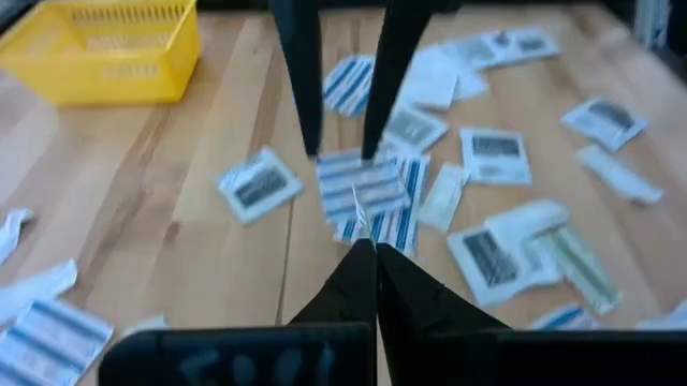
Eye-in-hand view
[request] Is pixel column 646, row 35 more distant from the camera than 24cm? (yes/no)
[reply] yes
